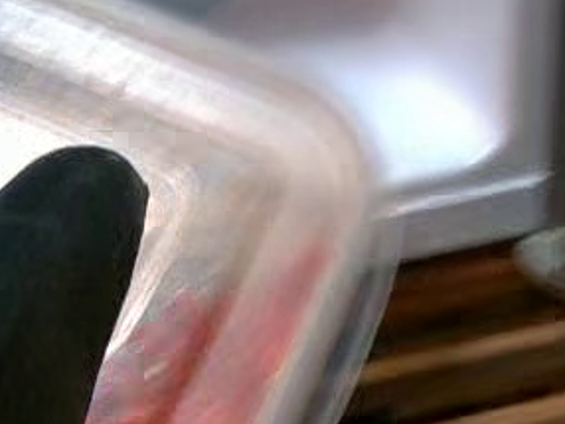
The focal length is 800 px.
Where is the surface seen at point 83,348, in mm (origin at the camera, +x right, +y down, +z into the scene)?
(-20, 14, 84)

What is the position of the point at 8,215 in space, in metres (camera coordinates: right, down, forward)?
(-0.026, 0.000, 0.079)

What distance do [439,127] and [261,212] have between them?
0.273 ft

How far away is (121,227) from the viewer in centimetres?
9.6

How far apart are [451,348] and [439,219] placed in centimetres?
4.6

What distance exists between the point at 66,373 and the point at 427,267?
224 millimetres

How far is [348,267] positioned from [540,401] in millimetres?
80

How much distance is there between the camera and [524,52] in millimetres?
301

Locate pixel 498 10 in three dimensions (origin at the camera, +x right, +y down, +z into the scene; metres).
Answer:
(0.091, -0.085, 0.321)

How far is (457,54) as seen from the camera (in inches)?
13.13

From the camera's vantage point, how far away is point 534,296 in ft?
0.928

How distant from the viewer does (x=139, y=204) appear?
104 millimetres

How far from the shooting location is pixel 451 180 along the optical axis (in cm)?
26.8

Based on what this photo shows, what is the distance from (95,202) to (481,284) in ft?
0.722

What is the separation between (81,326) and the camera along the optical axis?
8.3 centimetres

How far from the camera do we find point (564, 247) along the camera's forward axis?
0.263 meters

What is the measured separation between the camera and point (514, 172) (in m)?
0.273

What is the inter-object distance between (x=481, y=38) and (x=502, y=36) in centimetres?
1.5
